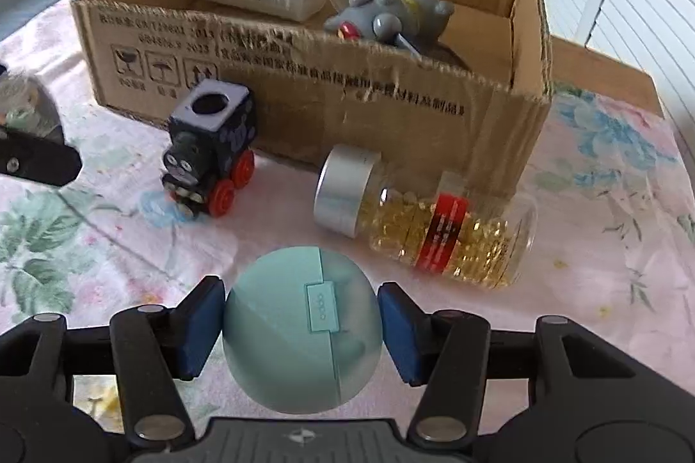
Operator: Using the usual image convention with the origin at the top-left corner, which has a smaller row index: the black toy train at pixel (213,129) or the grey toy at pixel (412,19)?
Robot: The grey toy
Operator: Which direction of camera yaw, left or right, would bring the black toy train at pixel (213,129) closer to the middle of the image?
Robot: Left
Operator: Which of the grey toy at pixel (412,19) or the black toy train at pixel (213,129) would come nearer the other if slid leftward in the camera's view?
Robot: The grey toy
Operator: A graduated filter darkens the photo progressively toward its bottom edge. Which of the grey toy at pixel (412,19) or the black toy train at pixel (213,129) gets darkened more?
Robot: The black toy train
